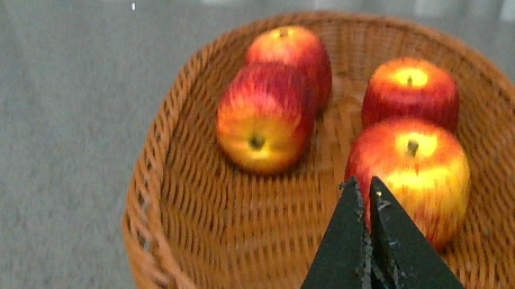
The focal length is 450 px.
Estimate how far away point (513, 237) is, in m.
0.246
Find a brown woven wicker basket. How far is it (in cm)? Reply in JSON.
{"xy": [220, 240], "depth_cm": 25.5}
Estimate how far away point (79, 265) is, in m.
0.253
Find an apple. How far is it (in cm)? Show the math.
Position in the image: (416, 156)
Edge pixels: (348, 157), (468, 197)
Size in the image = sqrt((468 - 348)**2 + (197 - 157)**2) = 126 px
Physical size ~ 6.5 cm
Depth = focal length * physical size / size in the image = 450 * 6.5 / 126 = 23.2 cm
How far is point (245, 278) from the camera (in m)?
0.234
